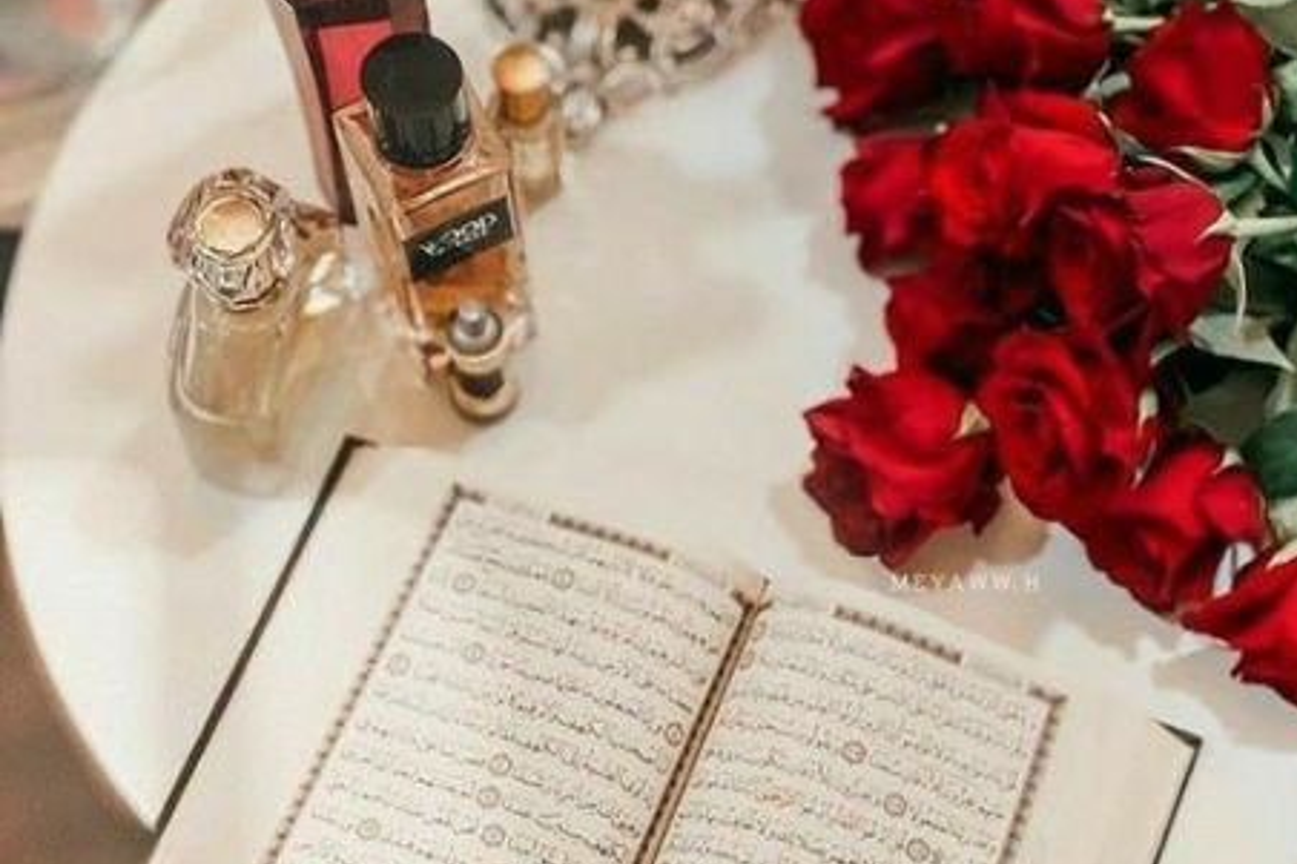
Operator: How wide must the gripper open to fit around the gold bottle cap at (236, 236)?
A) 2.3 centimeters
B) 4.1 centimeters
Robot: B)
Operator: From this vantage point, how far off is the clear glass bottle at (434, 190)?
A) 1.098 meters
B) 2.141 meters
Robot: A)
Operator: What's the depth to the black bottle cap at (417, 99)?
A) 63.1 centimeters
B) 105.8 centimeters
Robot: B)
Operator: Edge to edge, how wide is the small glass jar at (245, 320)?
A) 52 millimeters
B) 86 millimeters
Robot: A)
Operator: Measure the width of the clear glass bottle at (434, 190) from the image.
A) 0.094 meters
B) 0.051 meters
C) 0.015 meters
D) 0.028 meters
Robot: B)
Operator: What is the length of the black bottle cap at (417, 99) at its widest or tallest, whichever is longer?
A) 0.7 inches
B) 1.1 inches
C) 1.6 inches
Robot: C)
